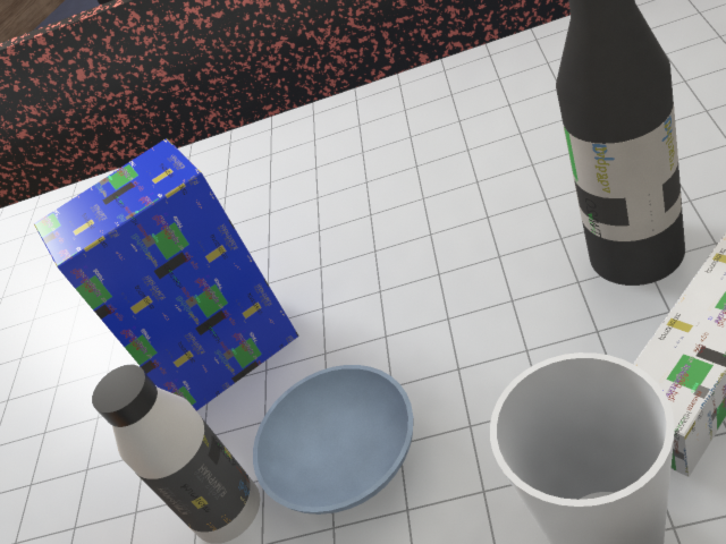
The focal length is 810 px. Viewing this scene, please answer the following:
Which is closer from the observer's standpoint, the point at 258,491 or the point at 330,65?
the point at 258,491

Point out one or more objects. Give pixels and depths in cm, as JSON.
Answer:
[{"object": "bottle", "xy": [177, 455], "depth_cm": 42.2}, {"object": "bowl", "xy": [334, 440], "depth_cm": 49.8}, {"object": "cup", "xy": [588, 449], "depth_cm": 39.8}, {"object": "box", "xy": [168, 274], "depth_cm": 49.5}]

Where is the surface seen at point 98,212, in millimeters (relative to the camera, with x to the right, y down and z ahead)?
(-158, -36, 480)

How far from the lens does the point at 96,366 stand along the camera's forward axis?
2.057 feet

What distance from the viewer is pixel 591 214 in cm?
48.5

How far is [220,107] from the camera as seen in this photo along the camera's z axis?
2.998 ft

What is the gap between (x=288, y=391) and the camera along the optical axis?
50.8 centimetres

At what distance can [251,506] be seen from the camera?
0.48 metres

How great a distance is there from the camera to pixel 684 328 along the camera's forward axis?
0.43m

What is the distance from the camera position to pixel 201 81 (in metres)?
0.89

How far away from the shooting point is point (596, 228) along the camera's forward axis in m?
0.49

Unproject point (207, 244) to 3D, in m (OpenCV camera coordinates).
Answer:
(-0.097, -0.017, 0.499)

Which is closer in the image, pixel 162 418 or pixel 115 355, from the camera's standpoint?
pixel 162 418

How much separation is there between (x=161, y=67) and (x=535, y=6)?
408 mm

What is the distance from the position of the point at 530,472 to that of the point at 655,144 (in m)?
0.19

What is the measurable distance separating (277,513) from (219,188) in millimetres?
357

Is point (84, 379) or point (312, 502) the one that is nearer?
point (312, 502)

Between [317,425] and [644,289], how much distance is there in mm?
223
